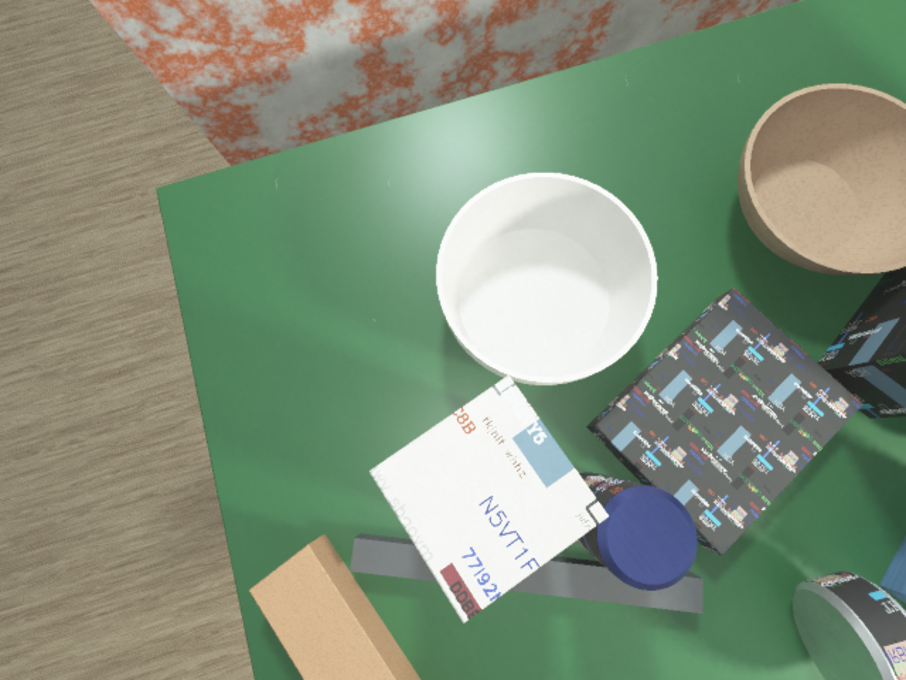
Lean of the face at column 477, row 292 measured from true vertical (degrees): 90
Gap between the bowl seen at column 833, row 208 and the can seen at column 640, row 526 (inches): 8
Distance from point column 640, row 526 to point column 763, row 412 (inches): 7
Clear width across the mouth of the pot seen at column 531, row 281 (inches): 6
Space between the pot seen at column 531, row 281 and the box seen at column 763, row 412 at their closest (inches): 1
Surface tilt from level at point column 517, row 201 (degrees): 82
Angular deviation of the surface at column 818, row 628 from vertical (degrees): 0
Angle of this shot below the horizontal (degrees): 78
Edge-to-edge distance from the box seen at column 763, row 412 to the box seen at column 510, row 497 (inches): 2
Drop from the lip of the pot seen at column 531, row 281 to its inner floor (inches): 3
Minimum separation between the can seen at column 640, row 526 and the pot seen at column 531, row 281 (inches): 3
